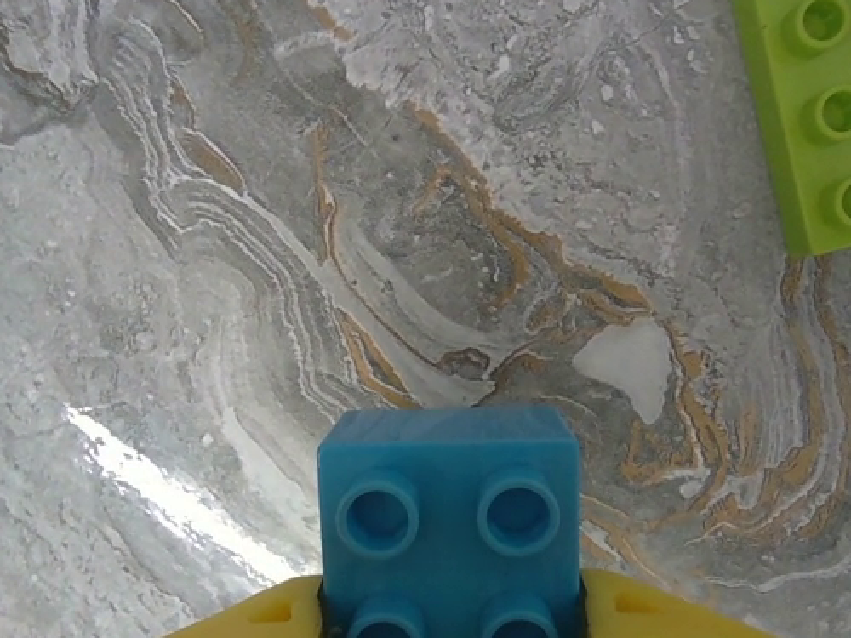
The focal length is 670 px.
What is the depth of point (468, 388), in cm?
13.7
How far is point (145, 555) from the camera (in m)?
0.143
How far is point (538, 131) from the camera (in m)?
0.131
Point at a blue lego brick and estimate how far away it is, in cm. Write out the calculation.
Location: (455, 621)
Endpoints: (321, 592), (580, 585)
Span in the image = √((580 − 321)² + (592 − 585)²) = 259 px
Physical span ≈ 3.2 cm
Depth = focal length × physical span / span in the image = 670 × 3.2 / 259 = 8.3 cm
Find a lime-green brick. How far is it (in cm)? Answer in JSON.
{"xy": [841, 28], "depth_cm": 11.5}
